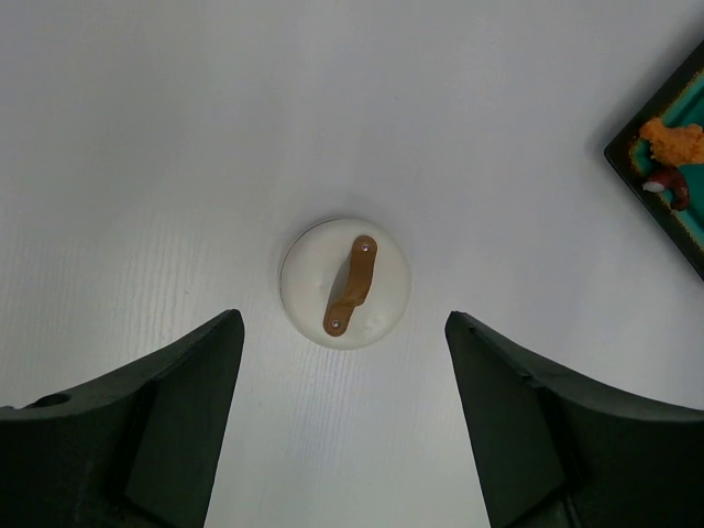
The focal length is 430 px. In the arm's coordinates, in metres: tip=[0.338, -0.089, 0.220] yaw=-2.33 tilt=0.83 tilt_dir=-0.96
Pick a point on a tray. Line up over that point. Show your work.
Tray: at (678, 101)
Going straight down, the gripper lands at: (298, 279)
Offset right in the picture ≈ 0.352 m
Offset up in the picture ≈ 0.166 m
Picture right, in the arm's axes = (cos(yaw), sin(yaw)) = (cos(-2.33), sin(-2.33)) = (-0.688, -0.725)
Picture up, in the arm's axes = (-sin(yaw), cos(yaw)) = (0.725, -0.688)
Move = offset right × picture right + offset up × picture up = 0.352 × (-0.688, -0.725) + 0.166 × (0.725, -0.688) = (-0.122, -0.369) m
New position = tip + move = (0.338, -0.089) + (-0.122, -0.369) = (0.216, -0.458) m
Distance to move = √((-0.122)² + (-0.369)²) = 0.389 m
Lined up already (within 0.02 m)? 0.389 ≥ 0.02, so no
